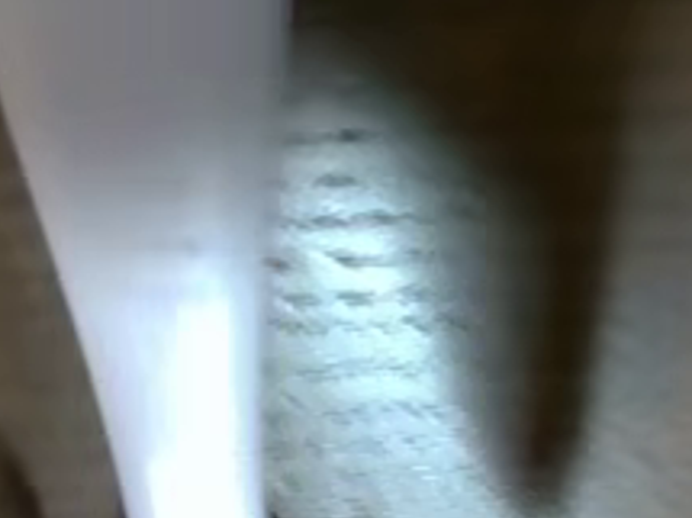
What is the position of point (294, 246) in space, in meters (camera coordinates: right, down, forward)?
(-0.004, -0.001, 0.074)

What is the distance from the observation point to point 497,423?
0.087 metres

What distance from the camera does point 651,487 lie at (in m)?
0.095

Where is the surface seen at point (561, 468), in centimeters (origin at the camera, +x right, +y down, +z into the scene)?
(1.8, 1.8, 9.2)

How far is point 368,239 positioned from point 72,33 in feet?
0.081

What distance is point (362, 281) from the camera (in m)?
0.076

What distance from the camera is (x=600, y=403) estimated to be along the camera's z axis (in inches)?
3.43

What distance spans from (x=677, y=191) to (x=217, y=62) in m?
0.033

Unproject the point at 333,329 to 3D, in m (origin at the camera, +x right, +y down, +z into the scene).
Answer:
(-0.001, 0.005, 0.079)

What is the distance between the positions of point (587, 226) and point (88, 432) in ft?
0.137

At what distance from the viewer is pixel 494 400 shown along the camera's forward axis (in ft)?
0.281

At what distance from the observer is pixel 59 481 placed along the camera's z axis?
8.7 centimetres

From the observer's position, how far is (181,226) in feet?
0.231

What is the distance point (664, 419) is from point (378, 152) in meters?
0.038

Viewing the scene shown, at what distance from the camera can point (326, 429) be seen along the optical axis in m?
0.086

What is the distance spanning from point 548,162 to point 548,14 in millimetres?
11

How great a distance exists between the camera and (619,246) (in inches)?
3.01
